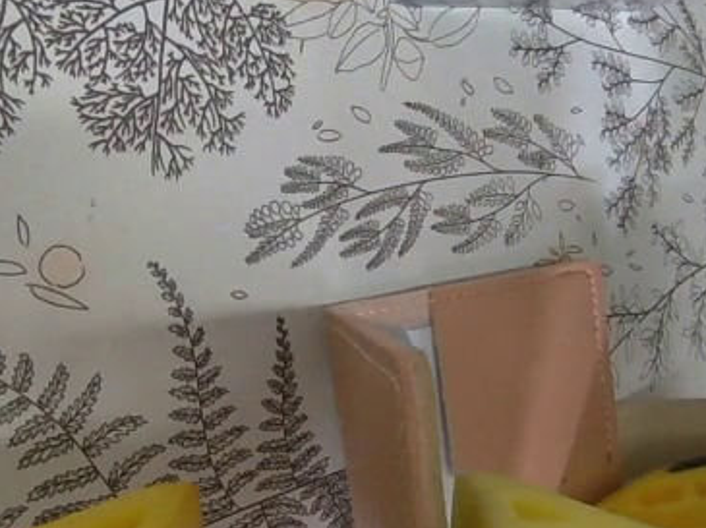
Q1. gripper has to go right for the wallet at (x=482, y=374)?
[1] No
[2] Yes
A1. 2

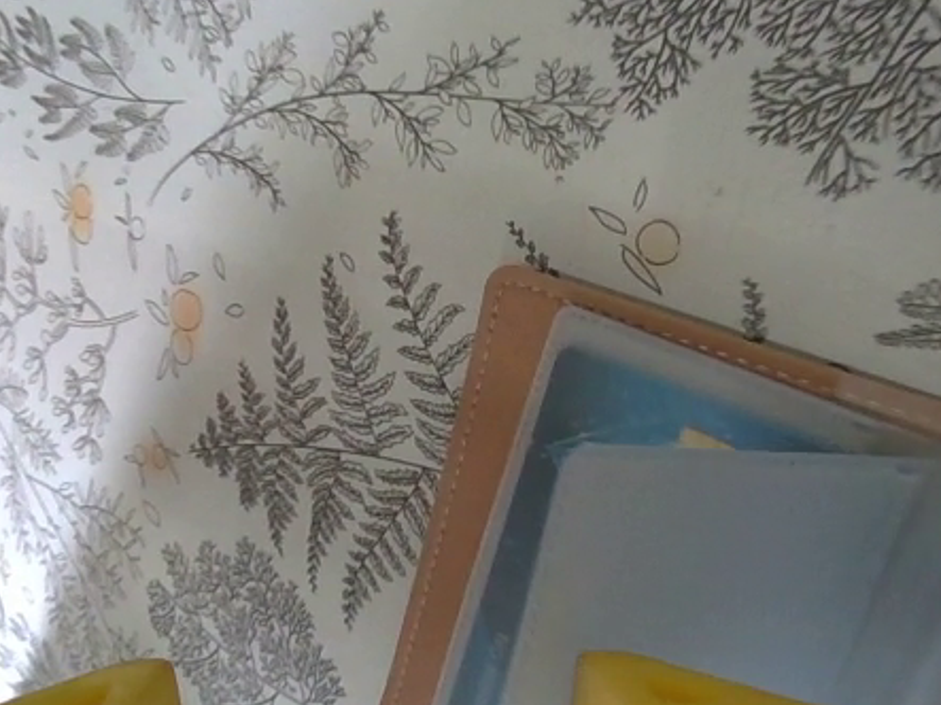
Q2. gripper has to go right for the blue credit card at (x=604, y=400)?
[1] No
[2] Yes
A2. 2

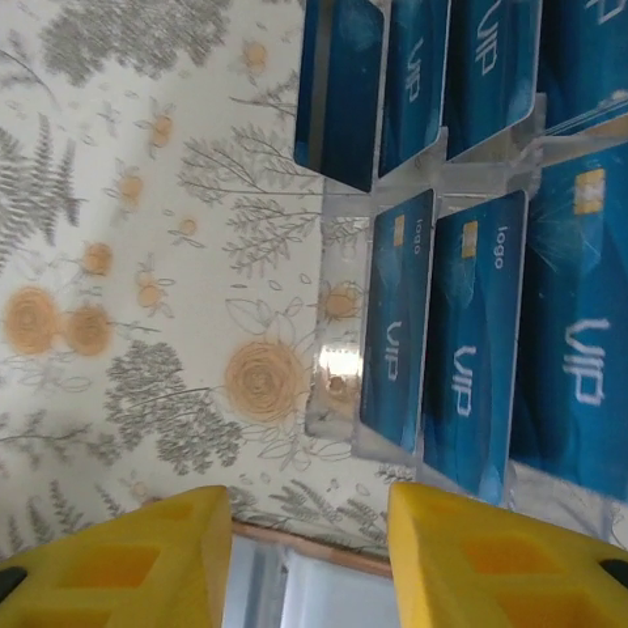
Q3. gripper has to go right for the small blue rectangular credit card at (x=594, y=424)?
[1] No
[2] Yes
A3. 2

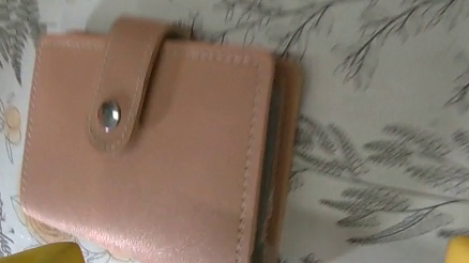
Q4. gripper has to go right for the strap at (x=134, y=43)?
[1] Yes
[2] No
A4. 2

